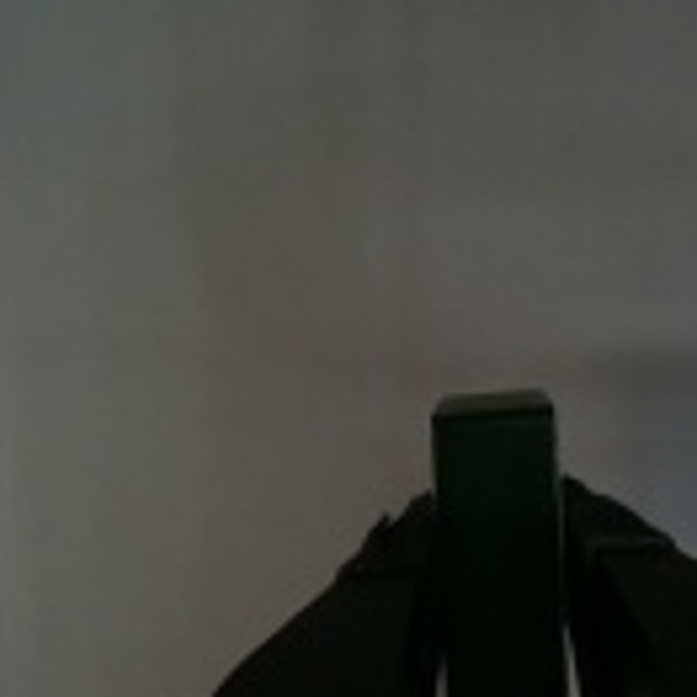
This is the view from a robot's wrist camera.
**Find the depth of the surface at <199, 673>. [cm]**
The z-distance from the camera to the surface at <199, 673> is 24.5cm.

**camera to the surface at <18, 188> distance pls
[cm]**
Along the camera's viewing axis, the surface at <18, 188> is 25.9cm out.

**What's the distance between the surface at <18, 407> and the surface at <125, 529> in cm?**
As the crow flies, the surface at <18, 407> to the surface at <125, 529> is 4.2cm.

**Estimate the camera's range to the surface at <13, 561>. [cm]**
The depth of the surface at <13, 561> is 26.0cm.

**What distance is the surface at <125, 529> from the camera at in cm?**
Along the camera's viewing axis, the surface at <125, 529> is 25.0cm out.

